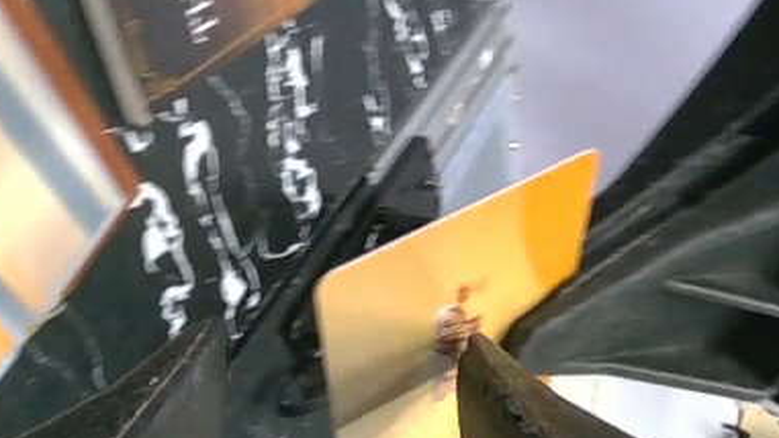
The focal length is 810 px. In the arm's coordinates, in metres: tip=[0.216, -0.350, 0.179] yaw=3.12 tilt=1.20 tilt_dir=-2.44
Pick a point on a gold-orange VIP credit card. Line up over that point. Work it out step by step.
Gold-orange VIP credit card: at (487, 263)
Going straight down, the gripper lands at: (337, 344)
Offset right in the image ≈ 0.003 m
Offset up in the image ≈ 0.018 m
Image right, in the arm's axes = (cos(yaw), sin(yaw)) = (cos(3.12), sin(3.12)) = (-1.000, 0.022)
Image up, in the arm's axes = (-sin(yaw), cos(yaw)) = (-0.022, -1.000)
Move = offset right × image right + offset up × image up = 0.003 × (-1.000, 0.022) + 0.018 × (-0.022, -1.000) = (-0.003, -0.018) m
New position = tip + move = (0.216, -0.350) + (-0.003, -0.018) = (0.213, -0.368) m
Length of the move = √((-0.003)² + (-0.018)²) = 0.018 m
Already lined up (within 0.02 m)? 0.018 < 0.02, so yes
